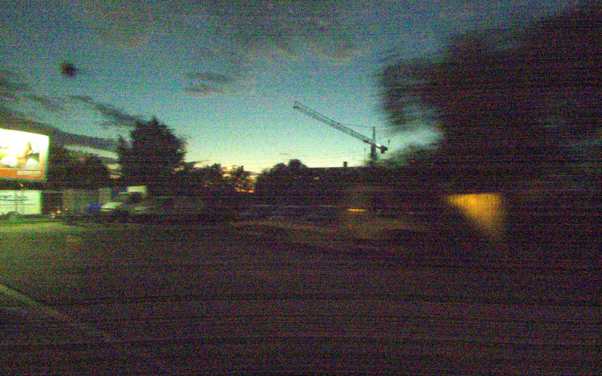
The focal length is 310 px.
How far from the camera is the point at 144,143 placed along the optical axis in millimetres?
26733

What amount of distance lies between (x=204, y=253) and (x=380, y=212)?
541cm

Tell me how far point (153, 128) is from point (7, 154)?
11.1 metres

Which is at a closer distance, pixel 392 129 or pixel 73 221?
pixel 392 129

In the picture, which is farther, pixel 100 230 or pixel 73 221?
pixel 73 221

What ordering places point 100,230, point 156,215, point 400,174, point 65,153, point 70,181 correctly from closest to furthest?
point 400,174, point 100,230, point 156,215, point 70,181, point 65,153

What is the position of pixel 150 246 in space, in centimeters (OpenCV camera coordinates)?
(-521, 176, 1065)

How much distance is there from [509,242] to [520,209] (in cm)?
304

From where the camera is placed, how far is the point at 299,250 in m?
10.3

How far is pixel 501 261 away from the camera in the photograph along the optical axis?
395 inches

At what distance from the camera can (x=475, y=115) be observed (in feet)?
22.4

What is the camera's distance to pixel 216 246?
11.1 m

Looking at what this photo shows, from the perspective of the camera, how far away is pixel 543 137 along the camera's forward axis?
26.5ft

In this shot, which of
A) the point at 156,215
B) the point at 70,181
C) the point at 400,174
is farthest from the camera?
the point at 70,181

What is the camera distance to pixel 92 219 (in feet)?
58.2

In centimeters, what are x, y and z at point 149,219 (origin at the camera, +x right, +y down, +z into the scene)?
(-990, 162, 2002)

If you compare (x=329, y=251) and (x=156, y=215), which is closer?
(x=329, y=251)

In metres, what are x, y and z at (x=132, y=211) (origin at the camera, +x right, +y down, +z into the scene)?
(-11.20, 1.13, 20.39)

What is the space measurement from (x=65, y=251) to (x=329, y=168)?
54.0 meters

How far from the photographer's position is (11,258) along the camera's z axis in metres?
8.01

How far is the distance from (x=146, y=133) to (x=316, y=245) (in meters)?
22.6

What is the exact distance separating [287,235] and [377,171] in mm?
8044

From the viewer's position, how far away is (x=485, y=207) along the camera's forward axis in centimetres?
1107
